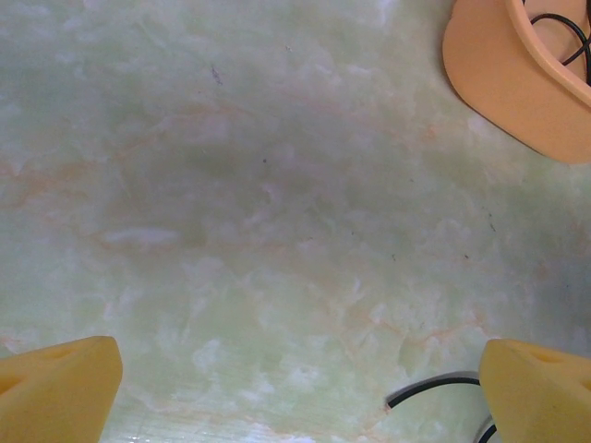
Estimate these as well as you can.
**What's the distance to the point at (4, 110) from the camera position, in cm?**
15.2cm

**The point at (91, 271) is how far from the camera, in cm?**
15.5cm

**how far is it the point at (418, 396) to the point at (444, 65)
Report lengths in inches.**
7.9in

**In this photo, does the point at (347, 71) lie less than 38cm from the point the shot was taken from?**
Yes

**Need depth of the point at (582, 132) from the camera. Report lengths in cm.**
20.4cm

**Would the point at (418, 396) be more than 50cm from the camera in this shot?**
No

